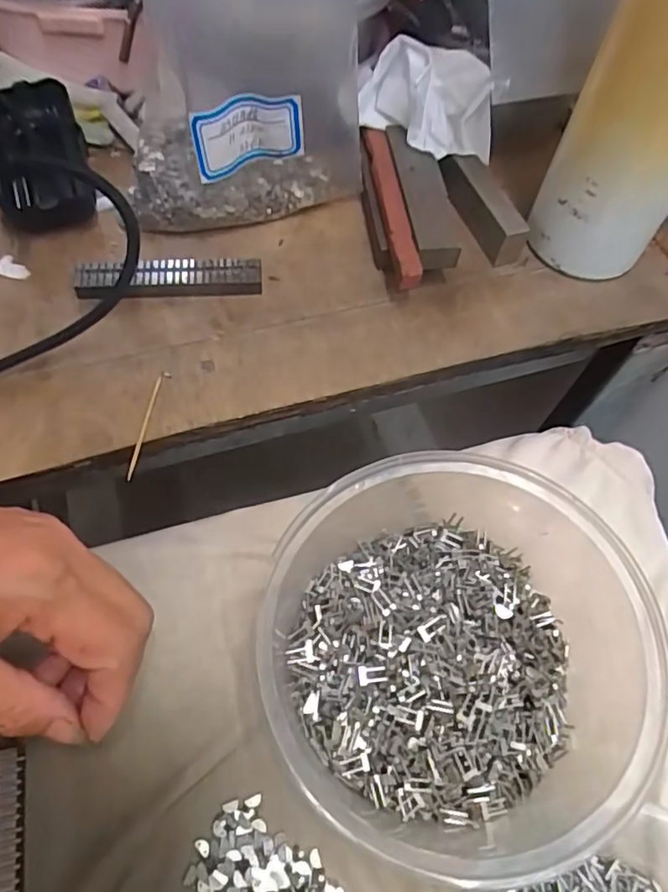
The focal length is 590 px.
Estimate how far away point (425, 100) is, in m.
0.33
